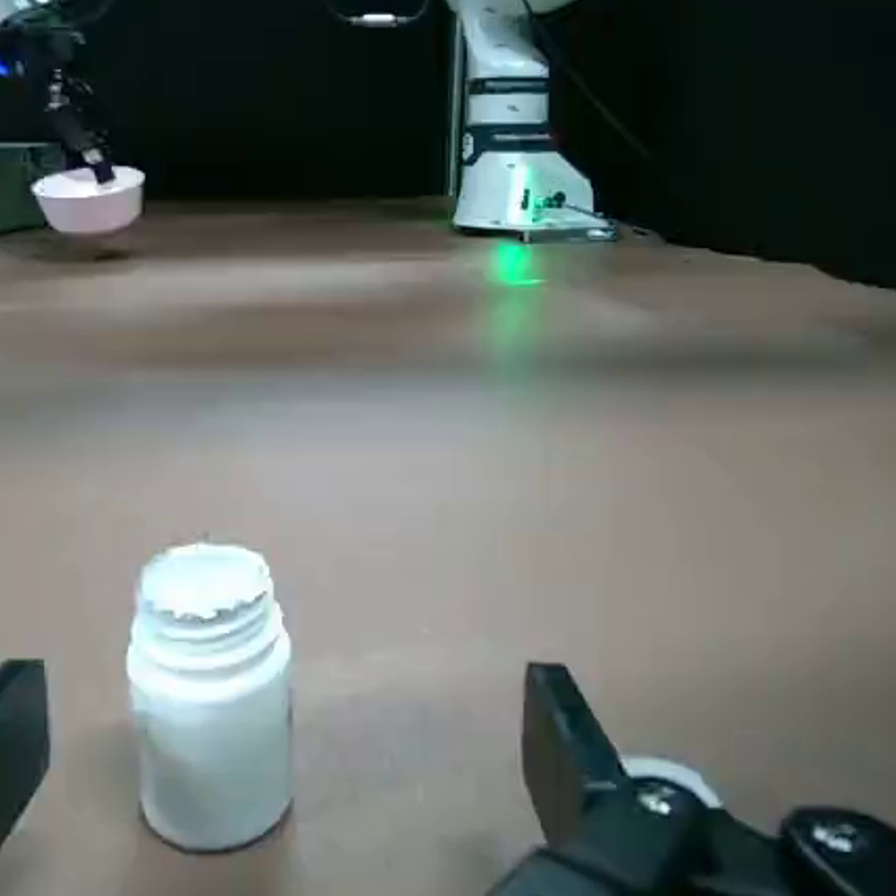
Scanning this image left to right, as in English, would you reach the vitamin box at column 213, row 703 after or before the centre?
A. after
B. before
B. before

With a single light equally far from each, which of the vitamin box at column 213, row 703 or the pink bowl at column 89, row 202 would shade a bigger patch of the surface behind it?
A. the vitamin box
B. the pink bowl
B. the pink bowl

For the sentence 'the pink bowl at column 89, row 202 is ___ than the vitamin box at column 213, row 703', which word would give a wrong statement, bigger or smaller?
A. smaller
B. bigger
A. smaller

